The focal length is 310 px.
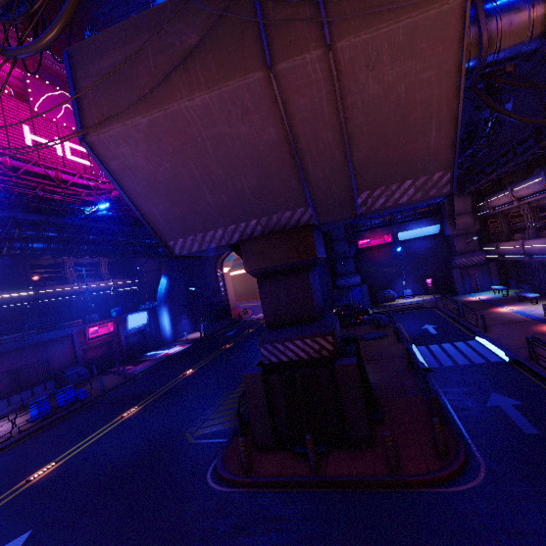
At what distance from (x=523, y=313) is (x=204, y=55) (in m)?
24.9

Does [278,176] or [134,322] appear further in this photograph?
[134,322]

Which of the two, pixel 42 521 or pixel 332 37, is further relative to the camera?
pixel 42 521

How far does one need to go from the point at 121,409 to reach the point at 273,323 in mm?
12928

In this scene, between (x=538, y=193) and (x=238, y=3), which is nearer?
(x=238, y=3)

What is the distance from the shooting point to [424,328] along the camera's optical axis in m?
23.3

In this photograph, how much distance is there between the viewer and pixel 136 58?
841 cm

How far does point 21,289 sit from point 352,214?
32565 millimetres

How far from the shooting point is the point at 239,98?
797 centimetres

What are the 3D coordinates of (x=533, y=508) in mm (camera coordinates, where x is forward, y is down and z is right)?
(7056, 5213, 5787)

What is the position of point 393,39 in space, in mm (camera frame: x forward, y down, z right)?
(6909, -5221, 2691)

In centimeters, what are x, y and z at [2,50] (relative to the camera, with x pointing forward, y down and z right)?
(629, -453, -550)

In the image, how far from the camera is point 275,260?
11.2 metres

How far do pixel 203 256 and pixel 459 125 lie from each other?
10.8 metres

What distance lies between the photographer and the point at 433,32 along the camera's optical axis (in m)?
6.78

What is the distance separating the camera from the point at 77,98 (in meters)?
8.98

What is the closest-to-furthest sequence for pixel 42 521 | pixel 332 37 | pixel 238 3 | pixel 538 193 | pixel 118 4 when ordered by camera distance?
pixel 332 37, pixel 238 3, pixel 118 4, pixel 42 521, pixel 538 193

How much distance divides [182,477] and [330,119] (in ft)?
39.9

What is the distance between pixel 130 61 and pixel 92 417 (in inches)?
726

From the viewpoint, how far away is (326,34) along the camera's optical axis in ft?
23.0

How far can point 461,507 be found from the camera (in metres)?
7.45

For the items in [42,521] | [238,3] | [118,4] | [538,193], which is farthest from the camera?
[538,193]

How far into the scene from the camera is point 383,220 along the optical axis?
37.0m
